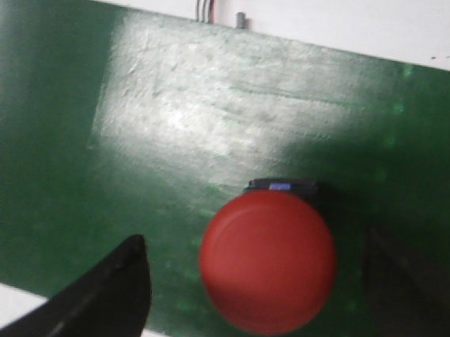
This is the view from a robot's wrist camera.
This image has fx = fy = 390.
My hand camera: how far up or down to the red button from my aim?
up 1.0 centimeters
i need the depth for the red button
10.3 centimeters
